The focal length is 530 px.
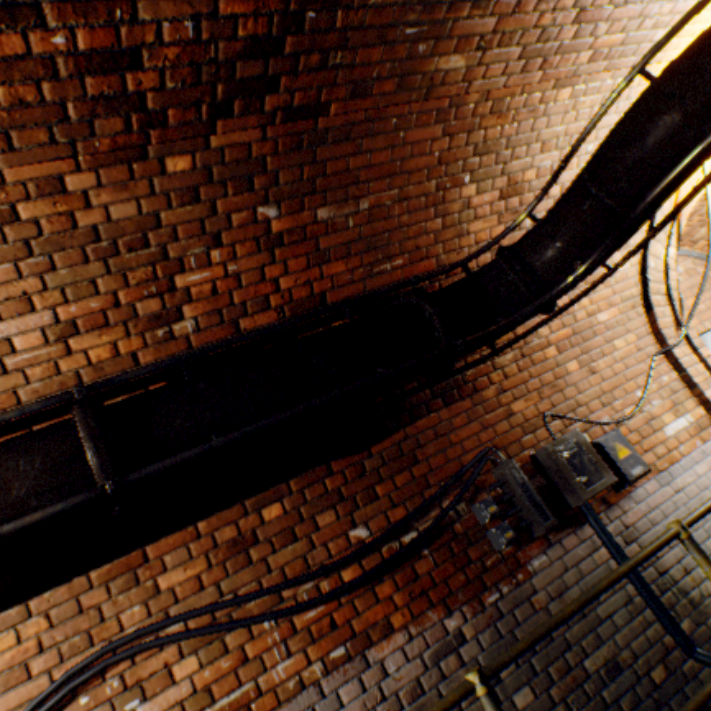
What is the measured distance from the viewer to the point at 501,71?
318cm

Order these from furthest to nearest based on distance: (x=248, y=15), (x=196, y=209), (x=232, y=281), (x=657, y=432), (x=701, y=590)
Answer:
(x=657, y=432) → (x=701, y=590) → (x=232, y=281) → (x=196, y=209) → (x=248, y=15)

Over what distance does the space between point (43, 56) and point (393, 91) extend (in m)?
1.71

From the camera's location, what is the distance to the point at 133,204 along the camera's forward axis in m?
2.59

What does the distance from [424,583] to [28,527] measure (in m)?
2.37

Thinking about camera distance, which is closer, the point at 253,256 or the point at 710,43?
the point at 710,43

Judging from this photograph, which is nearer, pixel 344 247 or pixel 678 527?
pixel 678 527

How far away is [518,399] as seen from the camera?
429 centimetres

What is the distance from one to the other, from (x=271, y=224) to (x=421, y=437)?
186 centimetres

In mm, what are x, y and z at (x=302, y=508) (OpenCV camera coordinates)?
(-352, 994, 3426)

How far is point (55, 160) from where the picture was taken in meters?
2.16

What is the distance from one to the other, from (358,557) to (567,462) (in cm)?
169

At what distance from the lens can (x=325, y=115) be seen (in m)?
2.74

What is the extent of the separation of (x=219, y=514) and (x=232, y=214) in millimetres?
1812

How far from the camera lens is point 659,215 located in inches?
199

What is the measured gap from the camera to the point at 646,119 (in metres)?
2.64

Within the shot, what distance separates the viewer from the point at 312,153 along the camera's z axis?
9.82ft

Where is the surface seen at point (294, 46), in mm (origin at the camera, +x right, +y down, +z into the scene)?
(-276, -1378, 2318)

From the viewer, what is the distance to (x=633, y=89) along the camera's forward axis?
14.0 ft

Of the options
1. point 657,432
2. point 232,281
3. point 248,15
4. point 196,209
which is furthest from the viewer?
point 657,432

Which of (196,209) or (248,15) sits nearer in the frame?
(248,15)

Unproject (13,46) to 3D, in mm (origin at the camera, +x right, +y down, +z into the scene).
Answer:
(-1186, -1071, 1749)

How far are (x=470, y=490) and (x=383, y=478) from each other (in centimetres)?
67
